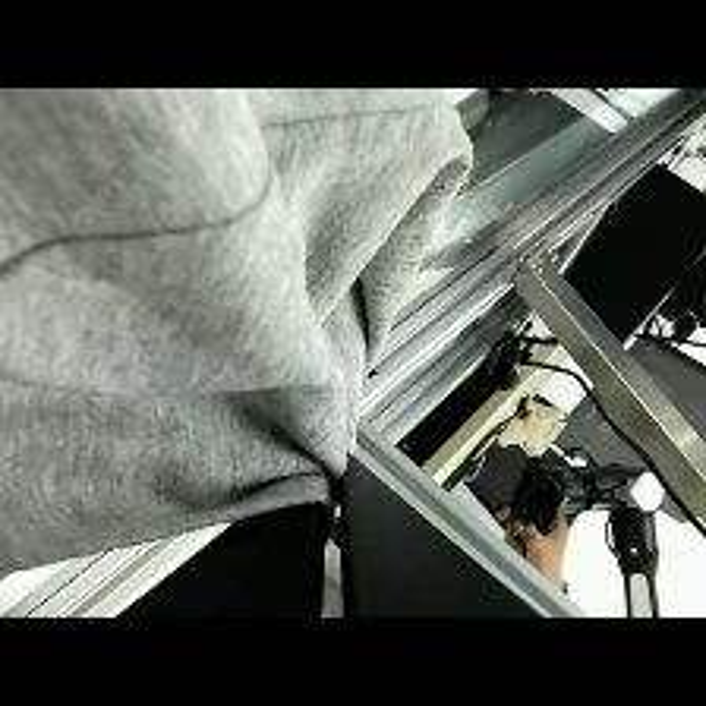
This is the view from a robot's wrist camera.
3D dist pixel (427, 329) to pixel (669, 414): 13.9 cm
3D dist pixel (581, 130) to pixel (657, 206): 18.9 cm
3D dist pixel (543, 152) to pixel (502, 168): 4.4 cm
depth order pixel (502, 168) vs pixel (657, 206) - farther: Pixel (657, 206)
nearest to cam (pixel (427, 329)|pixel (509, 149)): Pixel (509, 149)
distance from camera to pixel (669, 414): 40.4 cm
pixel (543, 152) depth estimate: 36.7 cm
